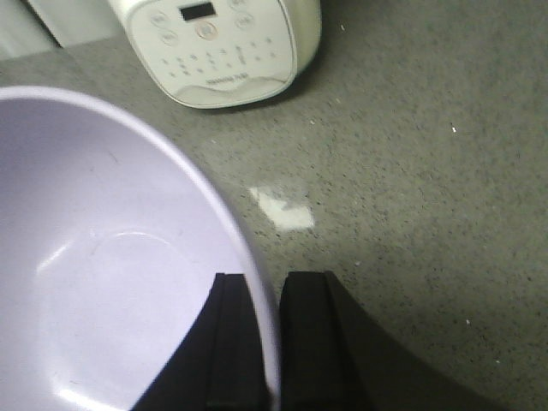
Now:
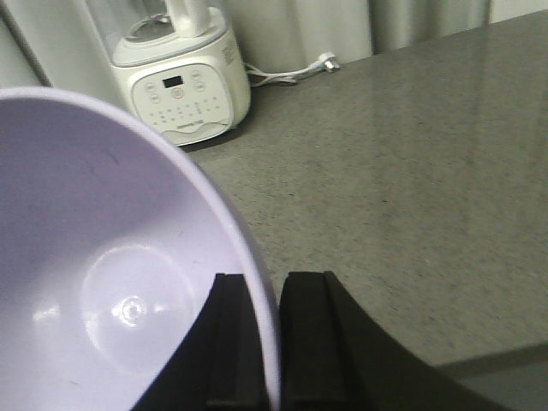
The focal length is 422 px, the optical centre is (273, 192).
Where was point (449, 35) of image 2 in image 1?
out of view
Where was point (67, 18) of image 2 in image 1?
out of view
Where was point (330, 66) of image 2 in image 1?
out of view
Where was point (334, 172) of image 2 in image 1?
[466, 199]
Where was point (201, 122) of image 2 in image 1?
[245, 77]
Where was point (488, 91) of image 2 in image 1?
out of view
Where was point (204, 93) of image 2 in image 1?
[251, 32]
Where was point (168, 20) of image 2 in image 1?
out of view
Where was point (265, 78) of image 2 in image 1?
out of view
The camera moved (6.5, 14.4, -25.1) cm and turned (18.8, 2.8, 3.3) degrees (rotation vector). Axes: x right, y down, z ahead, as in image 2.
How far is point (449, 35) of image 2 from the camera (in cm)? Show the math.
Same point in image 1: out of view, so can't triangulate
Depth ~ 83.9 cm
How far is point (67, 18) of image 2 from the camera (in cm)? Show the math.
Same point in image 1: out of view, so can't triangulate
Depth ~ 77.1 cm
